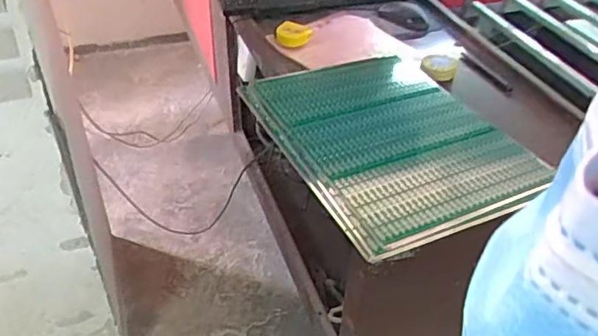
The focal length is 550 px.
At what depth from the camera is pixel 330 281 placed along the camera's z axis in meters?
1.169

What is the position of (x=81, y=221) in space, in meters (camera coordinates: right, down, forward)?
(-0.460, 0.113, 1.172)

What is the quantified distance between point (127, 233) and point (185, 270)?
0.269 m

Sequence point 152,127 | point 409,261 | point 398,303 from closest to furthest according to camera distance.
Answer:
point 409,261 < point 398,303 < point 152,127

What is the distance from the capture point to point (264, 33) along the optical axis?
112.6cm

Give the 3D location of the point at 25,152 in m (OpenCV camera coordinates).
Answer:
(-0.506, -0.029, 1.025)

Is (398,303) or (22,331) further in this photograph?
(22,331)

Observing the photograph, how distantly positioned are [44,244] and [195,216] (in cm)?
88.6

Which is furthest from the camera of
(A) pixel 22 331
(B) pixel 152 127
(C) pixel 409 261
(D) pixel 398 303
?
(B) pixel 152 127

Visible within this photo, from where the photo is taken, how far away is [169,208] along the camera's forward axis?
80.17 inches

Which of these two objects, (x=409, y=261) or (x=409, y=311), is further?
(x=409, y=311)

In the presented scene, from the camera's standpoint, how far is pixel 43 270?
48.29 inches

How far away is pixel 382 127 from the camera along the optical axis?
33.12 inches

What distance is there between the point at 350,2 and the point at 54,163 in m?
0.686

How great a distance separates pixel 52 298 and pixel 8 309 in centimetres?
9.5

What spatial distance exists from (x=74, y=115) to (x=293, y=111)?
50.23 inches

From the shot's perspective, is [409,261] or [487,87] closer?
[409,261]

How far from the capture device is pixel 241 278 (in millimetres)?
1798

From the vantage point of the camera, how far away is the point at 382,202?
0.715 metres

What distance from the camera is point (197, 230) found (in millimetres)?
1965

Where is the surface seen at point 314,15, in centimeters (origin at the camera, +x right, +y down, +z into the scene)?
(3.2, -31.9, 116.1)

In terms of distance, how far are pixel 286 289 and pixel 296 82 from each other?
3.216ft

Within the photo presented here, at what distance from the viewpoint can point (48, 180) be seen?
3.546 feet
